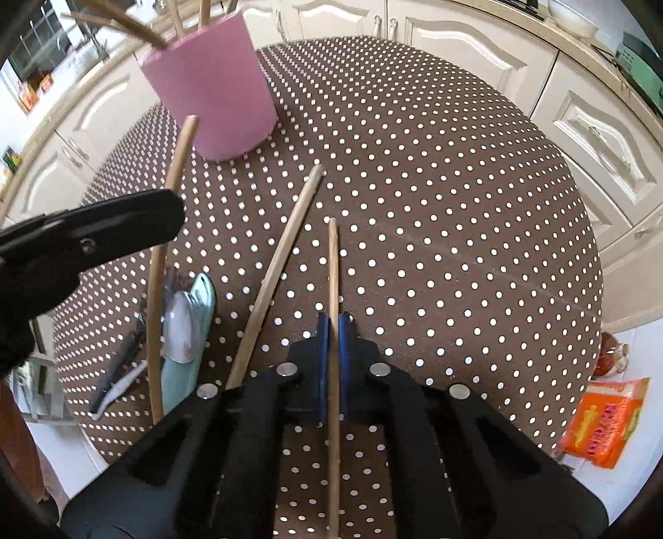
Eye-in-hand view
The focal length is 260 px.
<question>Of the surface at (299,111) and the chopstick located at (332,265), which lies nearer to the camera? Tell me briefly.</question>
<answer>The chopstick located at (332,265), I think.</answer>
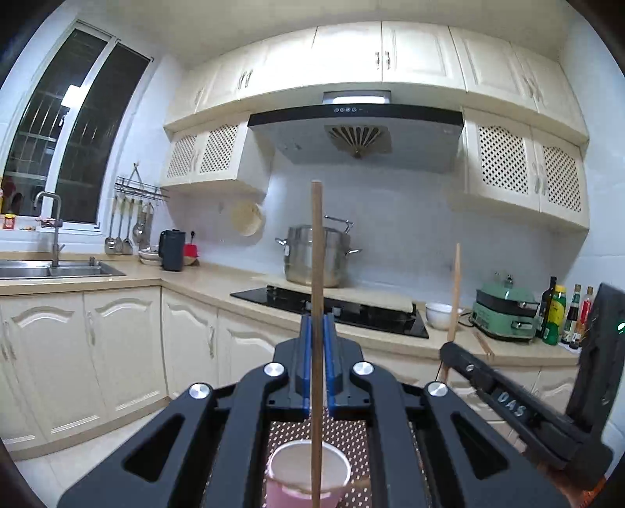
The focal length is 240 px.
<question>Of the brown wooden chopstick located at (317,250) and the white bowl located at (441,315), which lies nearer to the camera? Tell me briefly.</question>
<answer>The brown wooden chopstick, I think.</answer>
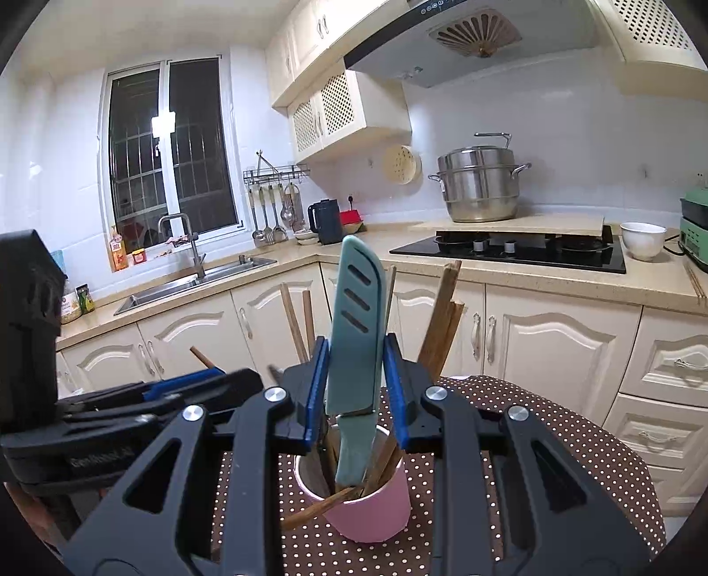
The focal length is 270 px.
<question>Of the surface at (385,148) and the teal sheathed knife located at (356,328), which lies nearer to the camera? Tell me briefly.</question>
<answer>The teal sheathed knife located at (356,328), I think.</answer>
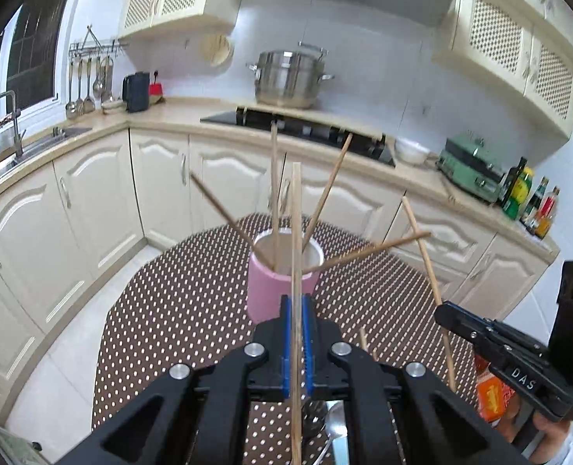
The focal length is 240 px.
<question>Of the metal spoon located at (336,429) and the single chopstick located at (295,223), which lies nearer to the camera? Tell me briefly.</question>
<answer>The single chopstick, I think.</answer>
